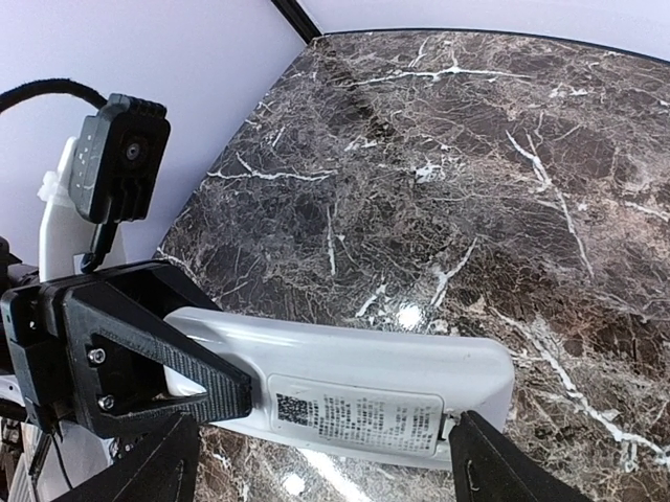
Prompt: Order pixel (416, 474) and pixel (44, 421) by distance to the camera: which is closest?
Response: Going with pixel (44, 421).

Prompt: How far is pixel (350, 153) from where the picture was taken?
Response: It's about 42.5 centimeters away.

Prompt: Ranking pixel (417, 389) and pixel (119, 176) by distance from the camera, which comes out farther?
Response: Pixel (119, 176) is farther.

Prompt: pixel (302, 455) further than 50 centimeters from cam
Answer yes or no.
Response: No

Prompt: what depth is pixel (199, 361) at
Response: About 11.2 centimeters from the camera.

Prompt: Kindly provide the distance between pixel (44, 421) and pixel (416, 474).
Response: Roughly 24.9 centimeters in a straight line.

